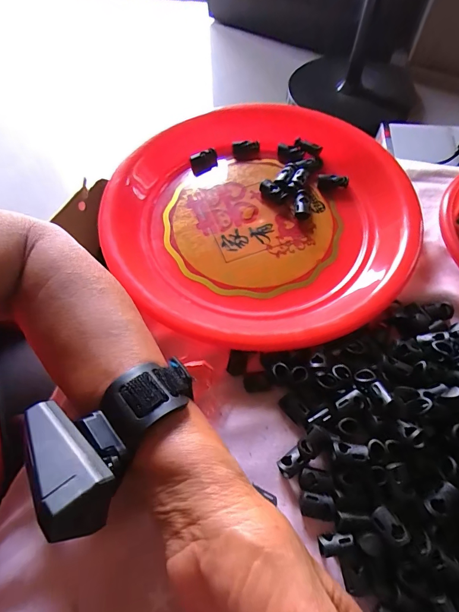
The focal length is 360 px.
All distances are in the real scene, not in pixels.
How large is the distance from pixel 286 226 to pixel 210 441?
0.202m

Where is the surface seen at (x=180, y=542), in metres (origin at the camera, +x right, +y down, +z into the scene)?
(-0.023, 0.112, 0.171)

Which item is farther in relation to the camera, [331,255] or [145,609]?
[331,255]

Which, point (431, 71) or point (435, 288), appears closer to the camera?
point (435, 288)

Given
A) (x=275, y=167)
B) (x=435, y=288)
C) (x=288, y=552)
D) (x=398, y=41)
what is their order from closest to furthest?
1. (x=288, y=552)
2. (x=435, y=288)
3. (x=275, y=167)
4. (x=398, y=41)

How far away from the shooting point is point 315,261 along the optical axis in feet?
1.003

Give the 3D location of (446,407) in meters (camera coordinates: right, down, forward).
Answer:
(0.129, 0.060, 0.220)

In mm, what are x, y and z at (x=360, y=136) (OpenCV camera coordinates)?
(122, -158, 346)

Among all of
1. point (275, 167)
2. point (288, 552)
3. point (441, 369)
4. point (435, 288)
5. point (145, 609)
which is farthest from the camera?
point (275, 167)

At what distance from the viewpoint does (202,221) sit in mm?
326

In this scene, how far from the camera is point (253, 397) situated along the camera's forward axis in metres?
0.255

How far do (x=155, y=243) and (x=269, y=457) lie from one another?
0.649ft

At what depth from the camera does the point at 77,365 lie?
0.215 meters

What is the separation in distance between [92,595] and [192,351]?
15.2cm

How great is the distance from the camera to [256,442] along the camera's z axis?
0.240 m

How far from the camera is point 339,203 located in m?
0.337

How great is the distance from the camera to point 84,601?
0.199 meters

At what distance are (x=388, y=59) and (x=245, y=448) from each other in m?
1.420

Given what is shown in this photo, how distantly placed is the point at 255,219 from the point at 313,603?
268 millimetres

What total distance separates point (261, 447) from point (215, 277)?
0.447 ft

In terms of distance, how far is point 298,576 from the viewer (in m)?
0.146

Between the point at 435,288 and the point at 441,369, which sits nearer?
the point at 441,369

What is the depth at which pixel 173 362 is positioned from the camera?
0.220 metres
